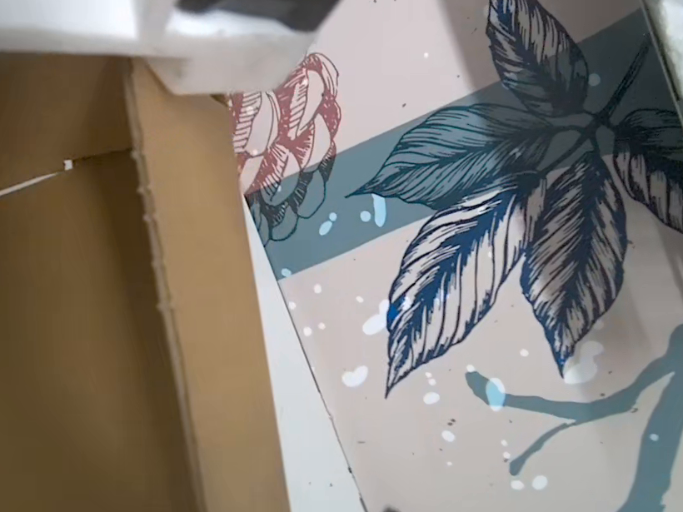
- the point at (345, 509) depth from viewpoint: 20.4 inches
- Distance (the point at (663, 362), the point at (78, 42)): 21.2 inches
- the point at (345, 509) distance from the point at (451, 191): 11.2 inches
- the point at (78, 42) camera range: 3.1 inches
- the point at (371, 181) z-depth: 21.0 inches
